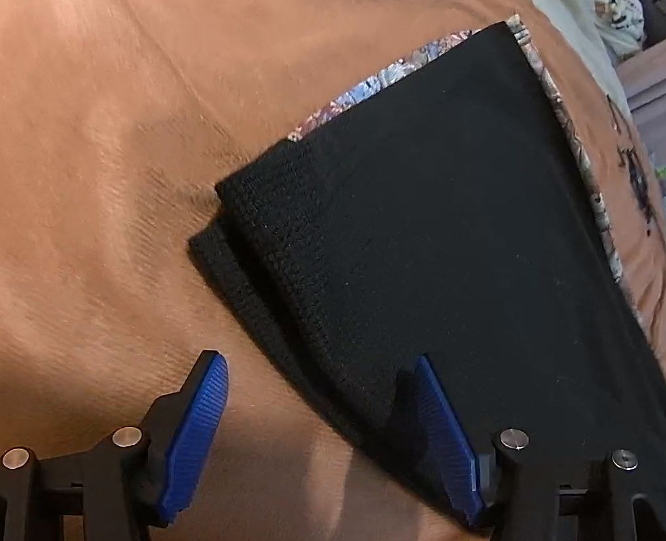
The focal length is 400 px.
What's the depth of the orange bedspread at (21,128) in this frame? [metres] about 0.086 m
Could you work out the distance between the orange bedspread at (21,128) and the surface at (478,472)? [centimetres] about 14.8 cm
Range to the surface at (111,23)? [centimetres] about 10.6 cm
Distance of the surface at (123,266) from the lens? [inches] about 3.9 in
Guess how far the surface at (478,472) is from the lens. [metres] about 0.069 m
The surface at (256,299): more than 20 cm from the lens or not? no
